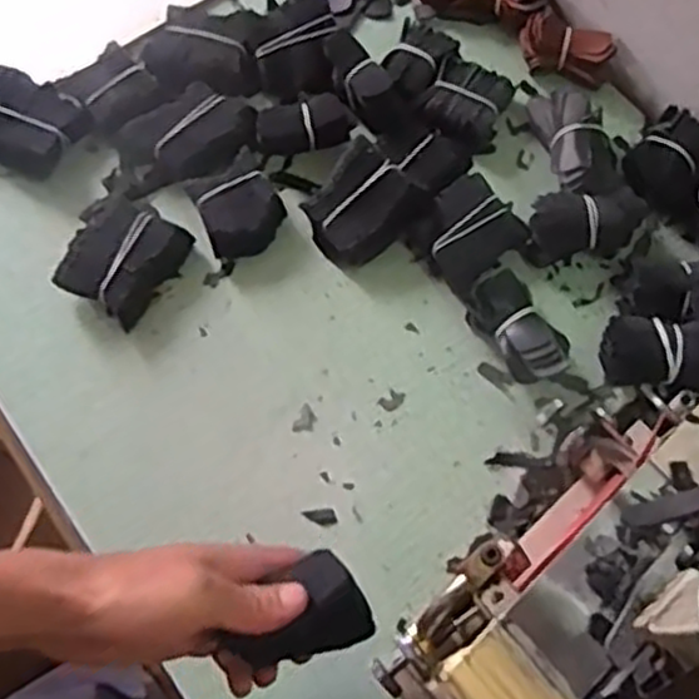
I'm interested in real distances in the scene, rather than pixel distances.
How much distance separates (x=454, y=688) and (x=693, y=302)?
296 millimetres

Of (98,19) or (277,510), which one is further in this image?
(98,19)

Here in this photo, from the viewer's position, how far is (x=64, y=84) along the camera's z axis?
27.87 inches

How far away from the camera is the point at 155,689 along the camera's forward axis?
1.899ft

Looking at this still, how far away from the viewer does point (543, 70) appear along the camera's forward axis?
69.3cm

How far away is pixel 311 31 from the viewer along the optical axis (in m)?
0.687

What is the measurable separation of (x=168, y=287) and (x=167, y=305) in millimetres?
13

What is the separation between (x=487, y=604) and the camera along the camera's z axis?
1.493 feet

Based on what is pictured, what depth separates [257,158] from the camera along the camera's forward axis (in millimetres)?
685

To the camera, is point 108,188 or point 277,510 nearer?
point 277,510

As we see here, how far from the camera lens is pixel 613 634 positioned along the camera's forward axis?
1.382 feet

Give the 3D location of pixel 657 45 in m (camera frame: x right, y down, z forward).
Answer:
(0.249, -0.246, 0.638)

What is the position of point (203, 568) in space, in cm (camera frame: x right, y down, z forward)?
(-6.8, 10.4, 44.7)

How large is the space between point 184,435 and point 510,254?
271 millimetres

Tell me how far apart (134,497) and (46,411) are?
9.1 cm

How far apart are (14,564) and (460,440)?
0.289 meters

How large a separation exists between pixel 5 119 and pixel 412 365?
37.0 centimetres

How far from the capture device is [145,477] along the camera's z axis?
62.0 cm

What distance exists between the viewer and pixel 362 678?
56.3cm

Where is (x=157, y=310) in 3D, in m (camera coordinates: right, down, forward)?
(-0.138, -0.032, 0.653)

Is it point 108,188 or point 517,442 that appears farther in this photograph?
point 108,188
